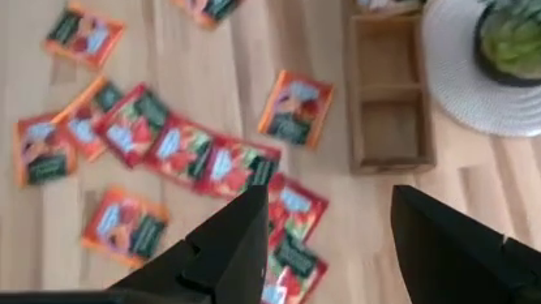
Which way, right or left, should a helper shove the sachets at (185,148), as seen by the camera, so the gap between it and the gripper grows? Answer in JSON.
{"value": "left"}
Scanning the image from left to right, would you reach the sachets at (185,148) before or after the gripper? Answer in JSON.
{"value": "before"}
